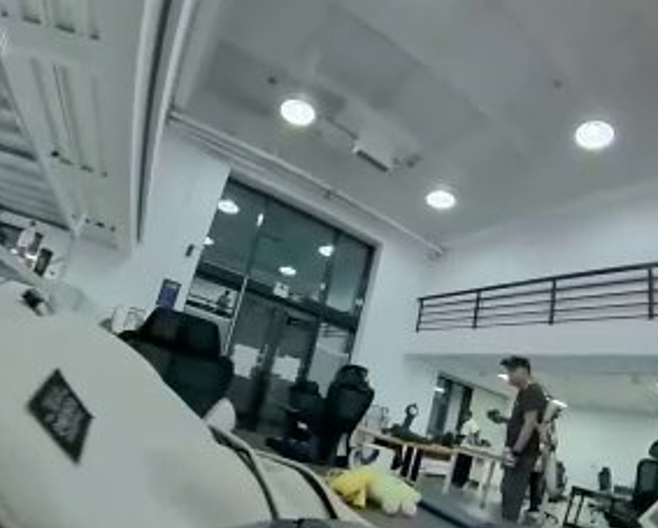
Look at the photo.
- What distance separates the surface at (477, 375) from the camera? Roughly is fine.
- Around 23 feet.
- Who is nearer to the camera, the surface at (526, 147) or the surface at (419, 445)?
- The nearer one is the surface at (419, 445).
- Which one is farther, camera-wise: the surface at (59, 210) or the surface at (277, 101)?
- The surface at (277, 101) is farther.
- Is the distance from the camera to the surface at (391, 366) greater than the distance to the surface at (1, 131)?
- yep
- Measure the surface at (391, 366) to the surface at (277, 101), straight line. Roughly is fine.
- They're about 18 feet apart.
- Can you estimate how far the surface at (477, 375) is from the surface at (59, 210)? Roughly is fine.
- That's roughly 25 feet.
